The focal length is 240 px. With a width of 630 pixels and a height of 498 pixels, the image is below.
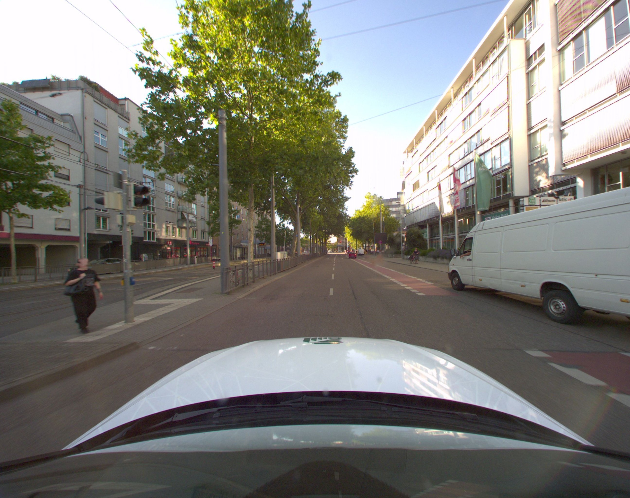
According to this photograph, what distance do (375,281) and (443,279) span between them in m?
3.67

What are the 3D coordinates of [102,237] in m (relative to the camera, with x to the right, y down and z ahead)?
(-27.51, -1.26, 29.95)

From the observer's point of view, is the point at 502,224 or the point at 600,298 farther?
the point at 502,224

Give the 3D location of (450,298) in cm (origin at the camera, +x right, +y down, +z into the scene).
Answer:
(402, 155, 723)

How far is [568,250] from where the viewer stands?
478cm

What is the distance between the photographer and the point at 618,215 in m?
3.99

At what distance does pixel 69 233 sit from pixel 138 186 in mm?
31127

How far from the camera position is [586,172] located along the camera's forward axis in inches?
733

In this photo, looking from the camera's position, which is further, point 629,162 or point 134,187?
point 629,162

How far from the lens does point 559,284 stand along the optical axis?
5.11 m

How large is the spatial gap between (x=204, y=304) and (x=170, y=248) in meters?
38.3

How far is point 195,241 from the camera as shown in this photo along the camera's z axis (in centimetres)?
5057

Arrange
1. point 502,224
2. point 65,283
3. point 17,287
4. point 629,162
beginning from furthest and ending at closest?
point 629,162, point 17,287, point 502,224, point 65,283

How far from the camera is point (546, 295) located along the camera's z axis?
5243 mm

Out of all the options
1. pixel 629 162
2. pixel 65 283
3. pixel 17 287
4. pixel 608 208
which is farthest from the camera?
pixel 629 162

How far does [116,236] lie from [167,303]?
33380mm

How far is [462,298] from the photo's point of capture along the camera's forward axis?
7206 millimetres

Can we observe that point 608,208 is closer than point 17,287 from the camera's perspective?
Yes

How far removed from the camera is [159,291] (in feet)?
31.2

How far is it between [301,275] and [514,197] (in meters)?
25.1

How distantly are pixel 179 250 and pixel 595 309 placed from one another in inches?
2041

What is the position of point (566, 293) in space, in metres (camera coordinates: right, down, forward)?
(5.00, 0.91, 4.76)

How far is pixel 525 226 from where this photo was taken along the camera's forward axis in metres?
5.91
